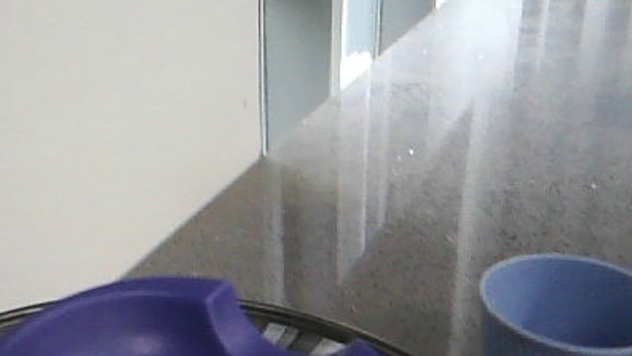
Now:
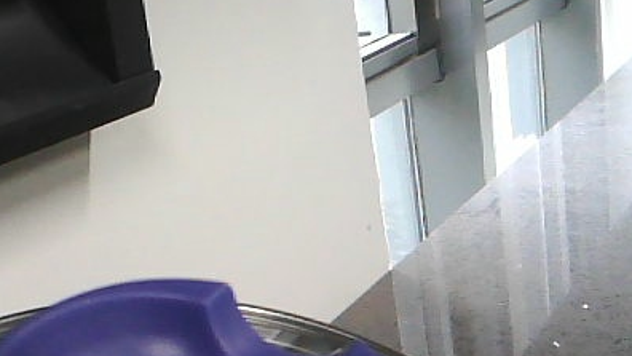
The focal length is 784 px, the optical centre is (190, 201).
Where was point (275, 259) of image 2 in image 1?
[146, 124]
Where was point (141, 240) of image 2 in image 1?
out of view
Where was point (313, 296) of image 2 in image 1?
[183, 175]
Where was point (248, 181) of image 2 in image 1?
[123, 17]
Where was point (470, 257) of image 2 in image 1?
[347, 147]
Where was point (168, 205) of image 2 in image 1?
[21, 27]
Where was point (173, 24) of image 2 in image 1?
out of view
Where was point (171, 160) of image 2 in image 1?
out of view
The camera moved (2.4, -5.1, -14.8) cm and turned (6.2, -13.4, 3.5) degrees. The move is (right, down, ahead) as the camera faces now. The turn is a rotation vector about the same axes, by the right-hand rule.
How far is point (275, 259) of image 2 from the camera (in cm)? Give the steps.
Same point in image 1: (146, 124)
Lens distortion: small
Corrected for the turn = (146, 124) rotated by (-6.2, 13.4, -3.5) degrees = (329, 206)
Shift in x = 329 − 275 = 54 px
Pixels from centre = 329 − 190 = 139 px
Depth = (focal length × move right − pixels from centre × move ahead) ÷ shift = (784 × 2.4 − 139 × (-14.8)) ÷ 54 = (1881.6 − (-2057.2)) ÷ 54 = 3938.8 ÷ 54 = 72.9 cm
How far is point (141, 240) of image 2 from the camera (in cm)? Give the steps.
Same point in image 1: out of view, so can't triangulate
Depth ≈ 60.4 cm
